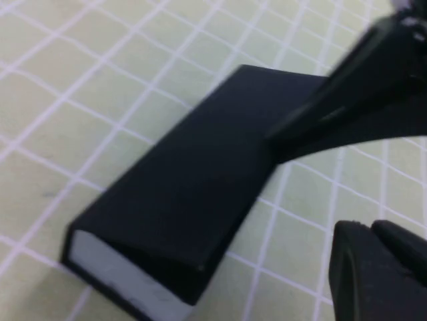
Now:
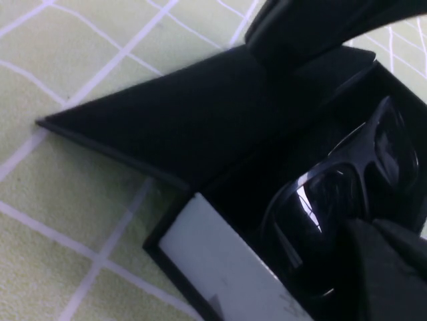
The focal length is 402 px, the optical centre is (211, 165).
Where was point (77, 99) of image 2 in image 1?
[18, 139]
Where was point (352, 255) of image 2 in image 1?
on the gripper
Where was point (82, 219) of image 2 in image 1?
[15, 221]
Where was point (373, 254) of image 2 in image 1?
on the gripper
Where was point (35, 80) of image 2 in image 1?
out of view
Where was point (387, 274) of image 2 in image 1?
on the gripper
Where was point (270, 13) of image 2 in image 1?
moved
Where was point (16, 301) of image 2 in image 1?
out of view
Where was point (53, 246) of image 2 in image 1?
out of view
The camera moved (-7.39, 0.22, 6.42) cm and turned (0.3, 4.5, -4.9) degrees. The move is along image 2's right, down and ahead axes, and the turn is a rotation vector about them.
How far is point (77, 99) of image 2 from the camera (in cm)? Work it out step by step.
Match in image 1: (18, 139)
Lens distortion: small
With the camera's turn undone = (18, 139) rotated by (-0.3, -4.5, 4.9) degrees = (-19, 122)
Disparity in x = -19 - 77 = -96 px
Pixels from centre = -19 - 211 = -230 px
Depth = (focal length * move right - pixels from centre * move ahead) / disparity = (402 * (-7.39) - (-230) * 6.42) / (-96) = (-2970.78 - (-1476.6)) / (-96) = -1494.18 / (-96) = 15.6 cm
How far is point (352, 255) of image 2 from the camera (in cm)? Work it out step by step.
Match in image 1: it moves with the camera, so can't triangulate
Depth ≈ 9.1 cm
